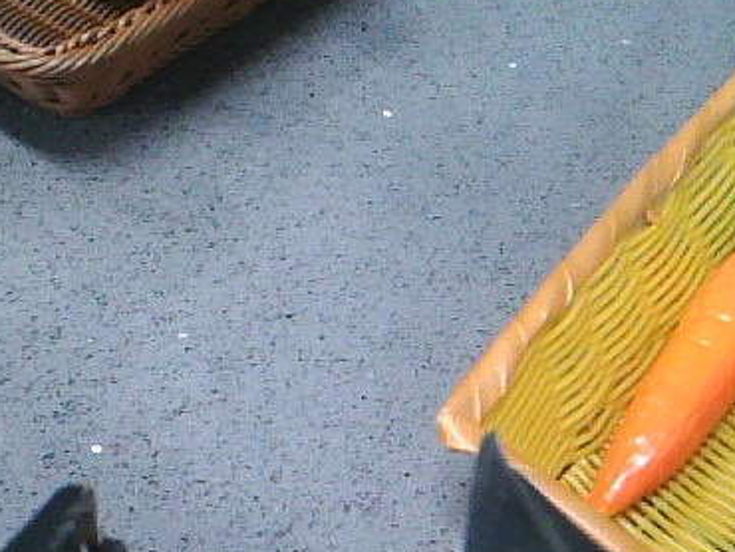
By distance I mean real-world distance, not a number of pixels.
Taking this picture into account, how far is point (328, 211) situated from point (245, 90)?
0.10 meters

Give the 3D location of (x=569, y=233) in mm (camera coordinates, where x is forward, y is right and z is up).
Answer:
(470, 93, 20)

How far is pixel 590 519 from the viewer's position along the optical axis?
0.29 meters

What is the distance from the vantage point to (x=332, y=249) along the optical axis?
448mm

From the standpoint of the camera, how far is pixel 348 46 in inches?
21.71

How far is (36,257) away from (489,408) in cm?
22.1

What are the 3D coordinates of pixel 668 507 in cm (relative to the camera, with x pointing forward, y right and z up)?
(36.6, 10.7, -8.3)

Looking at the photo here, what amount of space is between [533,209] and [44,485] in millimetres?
259

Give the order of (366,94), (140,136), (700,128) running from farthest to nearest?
(366,94) > (140,136) > (700,128)

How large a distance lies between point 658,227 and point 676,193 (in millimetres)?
22

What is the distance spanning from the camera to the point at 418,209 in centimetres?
47.2

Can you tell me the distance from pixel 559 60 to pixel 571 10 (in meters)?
0.05

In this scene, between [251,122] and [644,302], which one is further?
[251,122]

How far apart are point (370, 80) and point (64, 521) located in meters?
0.46

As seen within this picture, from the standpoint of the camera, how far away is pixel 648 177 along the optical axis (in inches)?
15.97

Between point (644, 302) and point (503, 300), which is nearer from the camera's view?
point (644, 302)

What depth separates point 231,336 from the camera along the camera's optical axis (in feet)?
1.34

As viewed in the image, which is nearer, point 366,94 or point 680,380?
point 680,380

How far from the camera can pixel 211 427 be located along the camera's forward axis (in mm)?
378

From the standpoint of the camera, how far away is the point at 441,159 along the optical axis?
1.632ft

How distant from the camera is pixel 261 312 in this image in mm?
419

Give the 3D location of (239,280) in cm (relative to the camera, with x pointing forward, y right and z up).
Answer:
(42.9, -5.7, -0.2)

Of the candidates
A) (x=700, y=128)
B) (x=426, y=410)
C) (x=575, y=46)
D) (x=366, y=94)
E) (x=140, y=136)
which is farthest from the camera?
(x=575, y=46)
